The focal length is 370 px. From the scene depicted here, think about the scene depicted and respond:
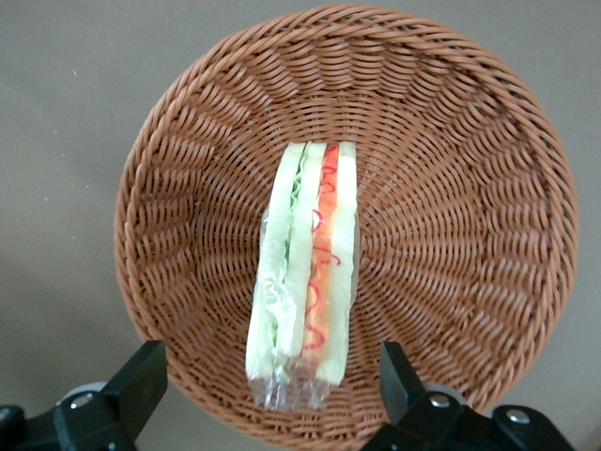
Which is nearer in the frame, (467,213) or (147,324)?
(147,324)

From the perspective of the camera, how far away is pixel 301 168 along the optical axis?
0.225 m

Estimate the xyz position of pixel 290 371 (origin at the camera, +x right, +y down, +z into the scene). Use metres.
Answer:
(-0.006, 0.065, 0.167)

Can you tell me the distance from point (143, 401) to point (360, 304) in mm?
184

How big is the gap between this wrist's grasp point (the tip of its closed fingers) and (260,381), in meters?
0.017

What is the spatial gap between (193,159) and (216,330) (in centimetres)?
13.2

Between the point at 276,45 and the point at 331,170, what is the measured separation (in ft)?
0.261

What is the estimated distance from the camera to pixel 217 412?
25.8cm

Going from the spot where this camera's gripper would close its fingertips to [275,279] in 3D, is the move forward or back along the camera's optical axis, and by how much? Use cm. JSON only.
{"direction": "forward", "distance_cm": 1.9}

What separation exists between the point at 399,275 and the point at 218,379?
0.508 ft

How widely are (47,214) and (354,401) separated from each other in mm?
284

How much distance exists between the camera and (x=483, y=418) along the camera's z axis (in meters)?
0.104

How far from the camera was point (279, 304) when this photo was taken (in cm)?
17.6

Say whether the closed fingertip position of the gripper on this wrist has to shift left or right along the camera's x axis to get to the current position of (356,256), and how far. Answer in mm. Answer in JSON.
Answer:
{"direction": "right", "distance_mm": 45}

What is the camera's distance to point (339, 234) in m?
0.201

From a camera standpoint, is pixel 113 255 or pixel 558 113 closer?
pixel 558 113

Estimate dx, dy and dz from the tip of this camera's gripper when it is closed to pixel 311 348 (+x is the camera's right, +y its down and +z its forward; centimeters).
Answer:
(1.6, 0.3, 0.6)

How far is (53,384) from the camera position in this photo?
319 millimetres

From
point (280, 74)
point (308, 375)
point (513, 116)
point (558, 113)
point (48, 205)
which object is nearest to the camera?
point (308, 375)

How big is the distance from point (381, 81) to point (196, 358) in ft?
0.765

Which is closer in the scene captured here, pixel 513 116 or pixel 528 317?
pixel 513 116

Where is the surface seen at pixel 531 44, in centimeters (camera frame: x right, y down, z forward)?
(16.1, -13.1, 25.5)

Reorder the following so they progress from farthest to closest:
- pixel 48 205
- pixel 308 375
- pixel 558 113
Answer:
pixel 48 205, pixel 558 113, pixel 308 375

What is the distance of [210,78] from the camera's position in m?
0.213

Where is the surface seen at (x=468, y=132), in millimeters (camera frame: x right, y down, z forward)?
(112, -67, 246)

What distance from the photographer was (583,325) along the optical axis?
11.46 inches

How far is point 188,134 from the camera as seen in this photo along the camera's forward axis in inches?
9.32
